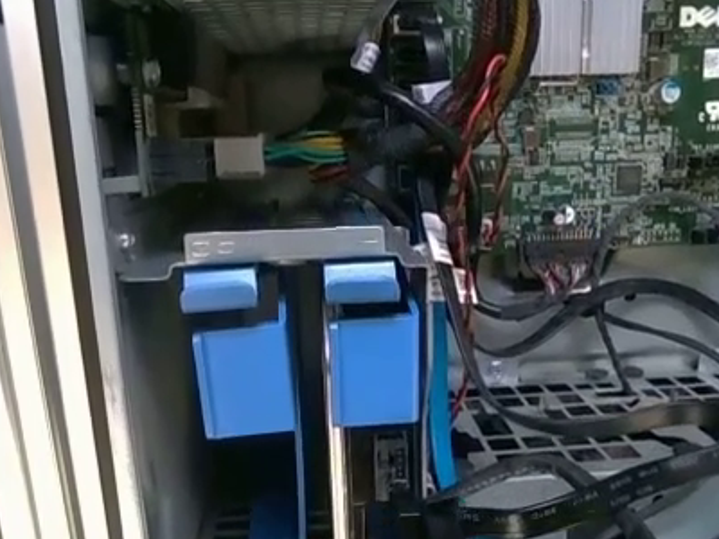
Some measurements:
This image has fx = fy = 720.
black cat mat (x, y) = not in frame
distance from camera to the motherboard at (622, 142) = 299mm
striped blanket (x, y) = not in the image
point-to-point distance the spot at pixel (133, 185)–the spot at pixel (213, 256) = 24mm
